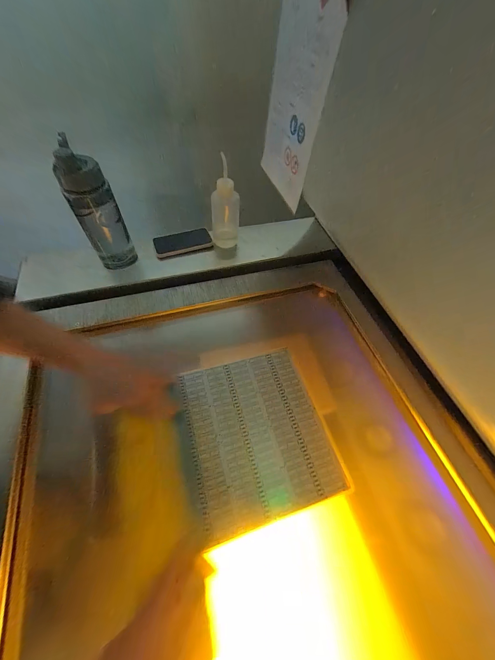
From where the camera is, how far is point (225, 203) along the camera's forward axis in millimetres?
637

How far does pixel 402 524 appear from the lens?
2.244ft

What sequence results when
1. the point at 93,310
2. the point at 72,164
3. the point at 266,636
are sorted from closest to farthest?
the point at 72,164 < the point at 93,310 < the point at 266,636

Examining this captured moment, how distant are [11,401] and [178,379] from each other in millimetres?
279

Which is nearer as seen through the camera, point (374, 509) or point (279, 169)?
point (279, 169)

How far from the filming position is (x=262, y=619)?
0.660 metres

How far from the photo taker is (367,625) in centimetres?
61.4

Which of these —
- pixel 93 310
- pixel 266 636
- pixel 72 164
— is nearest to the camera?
pixel 72 164

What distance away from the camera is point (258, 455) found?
46.2 cm

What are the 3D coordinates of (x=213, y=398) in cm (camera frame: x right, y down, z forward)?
(-7.2, 14.8, 51.3)

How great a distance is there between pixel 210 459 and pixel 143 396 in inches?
7.21

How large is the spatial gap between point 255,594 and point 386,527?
430 millimetres

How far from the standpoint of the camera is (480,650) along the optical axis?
1.733ft

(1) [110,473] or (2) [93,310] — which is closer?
(1) [110,473]

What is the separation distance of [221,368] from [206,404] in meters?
0.086

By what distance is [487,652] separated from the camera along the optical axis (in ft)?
1.712

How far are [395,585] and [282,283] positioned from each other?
0.872 meters

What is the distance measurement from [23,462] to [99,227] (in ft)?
1.585

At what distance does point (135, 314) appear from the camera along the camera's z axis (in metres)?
0.592

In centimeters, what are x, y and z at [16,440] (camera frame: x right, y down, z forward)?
(-40.4, 19.4, 41.7)

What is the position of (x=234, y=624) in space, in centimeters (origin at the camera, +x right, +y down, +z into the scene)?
(-3.5, 81.6, 66.2)

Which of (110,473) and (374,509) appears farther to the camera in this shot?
(374,509)

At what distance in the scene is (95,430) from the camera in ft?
1.544
